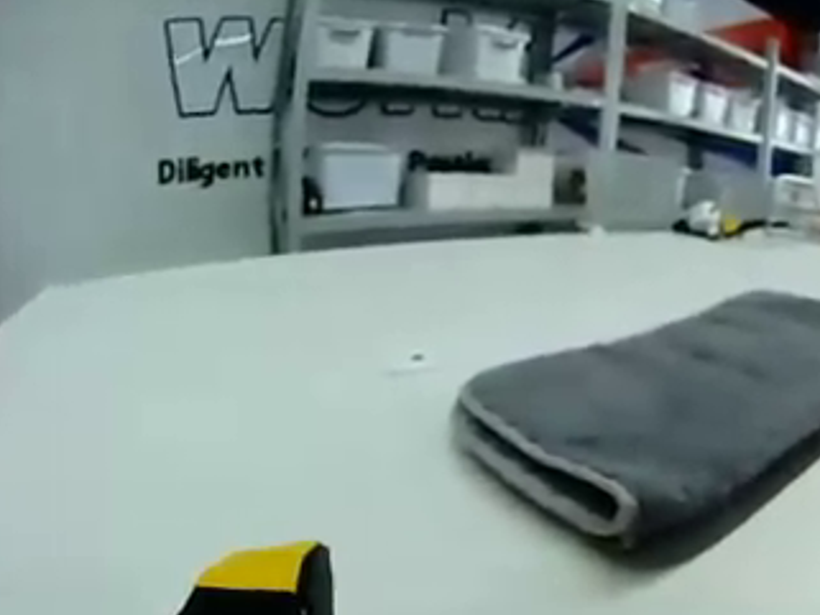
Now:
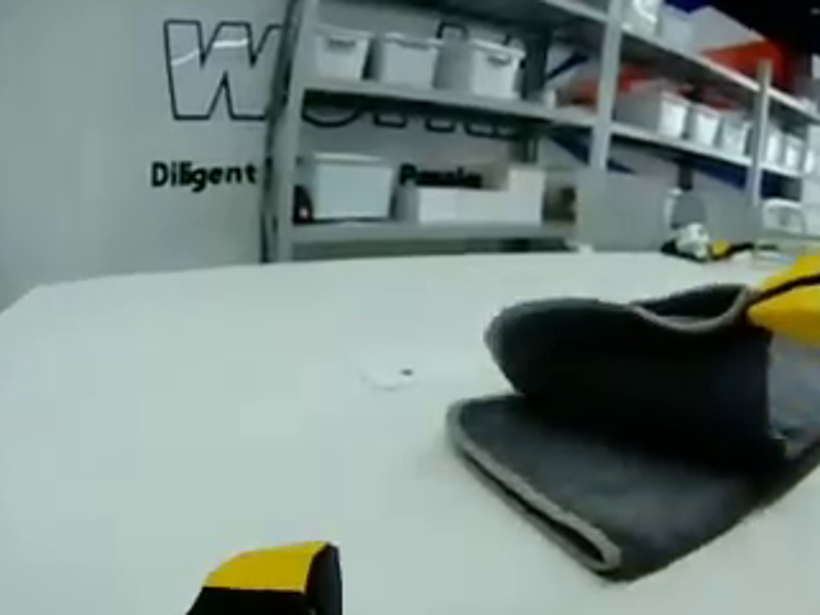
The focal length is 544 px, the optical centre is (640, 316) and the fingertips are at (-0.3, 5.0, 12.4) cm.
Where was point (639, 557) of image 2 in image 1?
[652, 538]
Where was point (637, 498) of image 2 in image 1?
[650, 479]
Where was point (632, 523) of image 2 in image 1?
[645, 504]
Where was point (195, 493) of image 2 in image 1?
[202, 487]
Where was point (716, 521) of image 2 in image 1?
[730, 501]
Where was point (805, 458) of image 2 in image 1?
out of view
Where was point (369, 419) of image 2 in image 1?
[379, 409]
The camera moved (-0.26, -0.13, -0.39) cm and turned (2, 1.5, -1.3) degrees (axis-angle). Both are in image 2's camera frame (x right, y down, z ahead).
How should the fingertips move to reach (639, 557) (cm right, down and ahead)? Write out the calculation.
Match in image 1: (652, 538)
Lens distortion: too large to triangulate
Depth ≈ 20.3 cm
Right of the camera ≈ 0.0 cm
Down from the camera ≈ 9.7 cm
From the fingertips = (right, down, depth) − fingertips = (0.0, 9.7, 20.3) − (-0.3, 5.0, 12.4) = (0.3, 4.7, 7.9) cm
Would the fingertips close on that exact spot? no
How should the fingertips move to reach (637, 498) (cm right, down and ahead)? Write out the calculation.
Match in image 1: (650, 479)
Lens distortion: small
With the camera's turn undone = (650, 479) rotated by (-2, -1.5, 1.3) degrees = (632, 500)
Parallax in x = 632 − 637 = -5 px, too small to triangulate
Depth ≈ 24.7 cm
Right of the camera ≈ -0.1 cm
Down from the camera ≈ 8.6 cm
From the fingertips = (right, down, depth) − fingertips = (-0.1, 8.6, 24.7) − (-0.3, 5.0, 12.4) = (0.2, 3.6, 12.3) cm
Would the fingertips close on that exact spot? no
